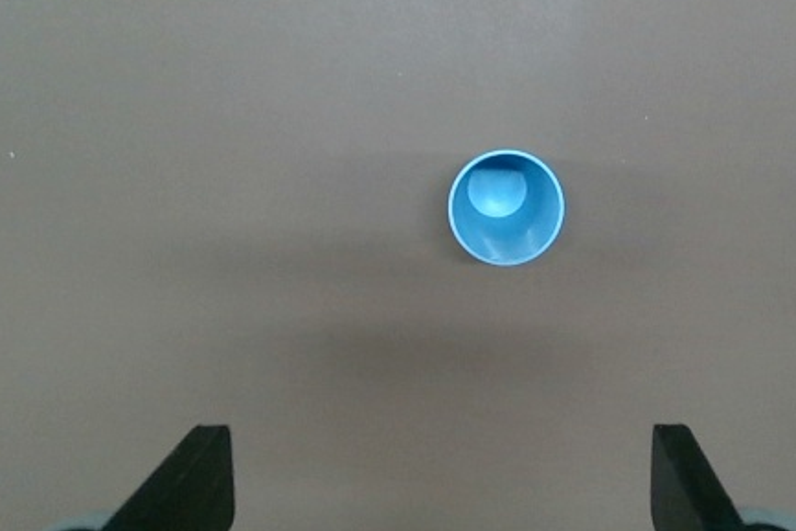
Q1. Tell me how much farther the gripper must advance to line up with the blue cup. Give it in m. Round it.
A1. About 0.41 m

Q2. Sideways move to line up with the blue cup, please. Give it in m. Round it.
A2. Right: 0.02 m

